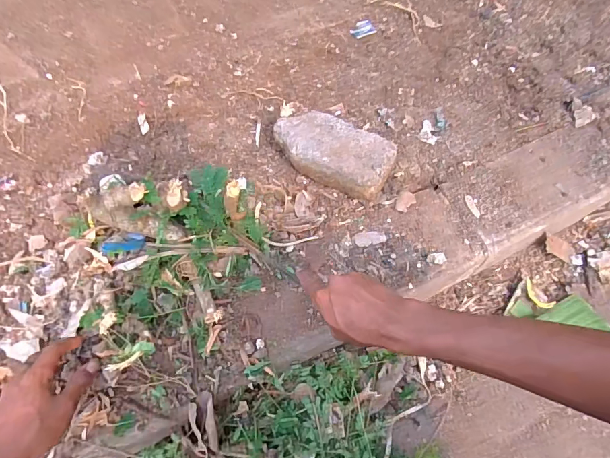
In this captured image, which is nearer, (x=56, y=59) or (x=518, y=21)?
(x=56, y=59)

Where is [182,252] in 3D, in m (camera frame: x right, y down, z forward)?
(-0.169, 0.033, 0.554)

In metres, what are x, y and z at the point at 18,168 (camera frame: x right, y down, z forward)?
(-0.500, -0.106, 0.700)

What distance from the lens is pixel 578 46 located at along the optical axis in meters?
0.93

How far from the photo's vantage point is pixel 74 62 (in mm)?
849

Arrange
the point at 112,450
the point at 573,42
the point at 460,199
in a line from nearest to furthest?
the point at 112,450 → the point at 460,199 → the point at 573,42

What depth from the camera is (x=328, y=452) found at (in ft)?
1.78

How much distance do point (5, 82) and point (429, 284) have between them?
0.90m

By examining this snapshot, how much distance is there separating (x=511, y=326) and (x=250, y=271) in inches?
14.55

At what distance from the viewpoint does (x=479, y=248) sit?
63.6 centimetres

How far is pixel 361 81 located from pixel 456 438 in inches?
27.08

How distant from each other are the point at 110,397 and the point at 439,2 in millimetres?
1103

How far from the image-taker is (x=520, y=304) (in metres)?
0.68

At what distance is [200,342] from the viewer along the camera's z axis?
537mm

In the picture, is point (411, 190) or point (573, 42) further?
point (573, 42)

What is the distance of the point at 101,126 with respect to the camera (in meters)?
0.76

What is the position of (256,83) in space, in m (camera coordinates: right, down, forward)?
(-0.102, -0.307, 0.849)

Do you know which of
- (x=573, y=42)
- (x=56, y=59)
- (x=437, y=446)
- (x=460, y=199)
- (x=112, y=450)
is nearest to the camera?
(x=112, y=450)

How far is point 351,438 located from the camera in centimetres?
56.7

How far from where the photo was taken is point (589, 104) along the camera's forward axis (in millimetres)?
810

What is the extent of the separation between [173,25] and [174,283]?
2.170 ft

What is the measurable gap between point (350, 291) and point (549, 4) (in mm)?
1051
